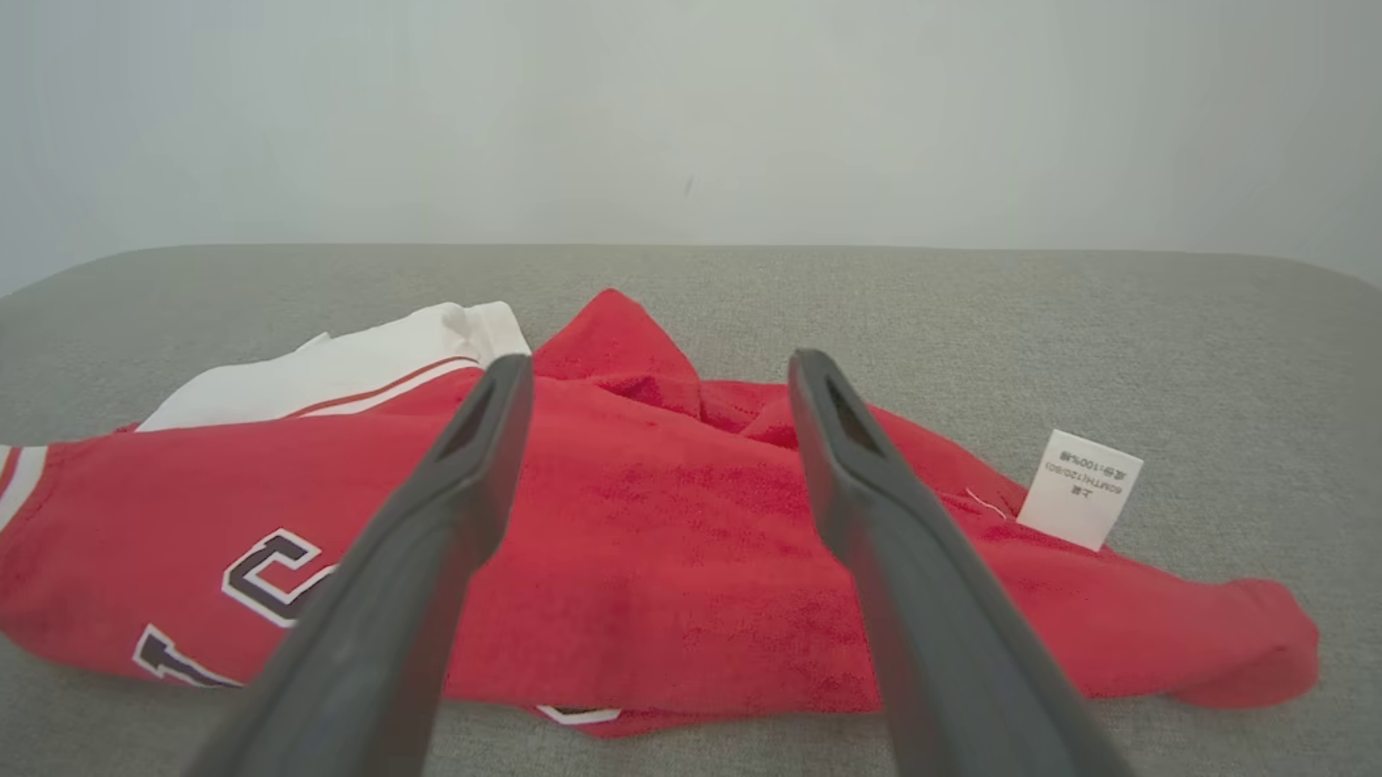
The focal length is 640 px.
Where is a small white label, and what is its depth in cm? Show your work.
Location: (1086, 473)
Edge pixels: (1061, 538), (1098, 444)
Size in the image = √((1098 − 1061)² + (538 − 444)²) = 101 px
Physical size ≈ 3.1 cm
Depth = focal length × physical size ÷ size in the image = 640 × 3.1 ÷ 101 = 19.6 cm
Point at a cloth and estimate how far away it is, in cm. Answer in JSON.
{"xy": [138, 545], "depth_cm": 19.5}
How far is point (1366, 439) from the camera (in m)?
0.253
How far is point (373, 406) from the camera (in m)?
0.237
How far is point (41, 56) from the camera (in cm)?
67.6
